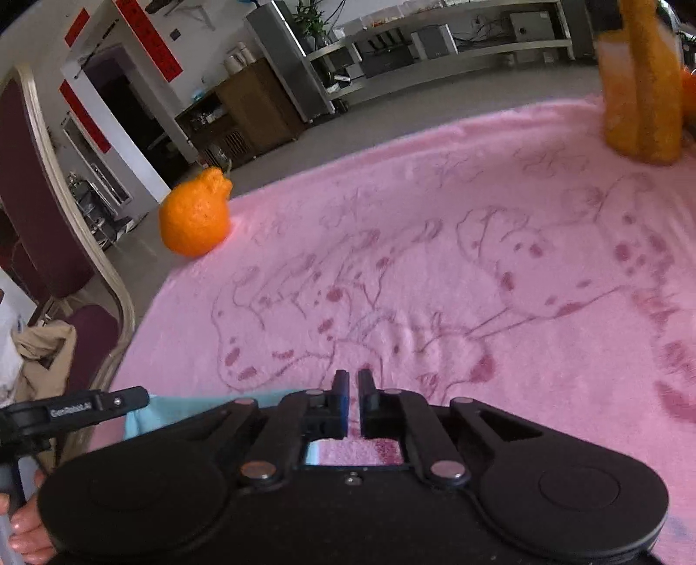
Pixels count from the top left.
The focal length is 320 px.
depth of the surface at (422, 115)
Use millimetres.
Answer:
1386 mm
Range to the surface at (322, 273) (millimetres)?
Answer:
255 mm
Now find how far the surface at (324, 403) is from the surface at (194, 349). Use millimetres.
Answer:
217 mm
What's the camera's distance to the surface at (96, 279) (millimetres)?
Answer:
380 mm
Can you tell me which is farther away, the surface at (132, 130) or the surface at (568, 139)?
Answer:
the surface at (132, 130)
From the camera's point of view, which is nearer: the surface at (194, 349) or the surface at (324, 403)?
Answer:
the surface at (324, 403)
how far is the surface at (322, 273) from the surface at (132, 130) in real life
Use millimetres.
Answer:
3730 mm
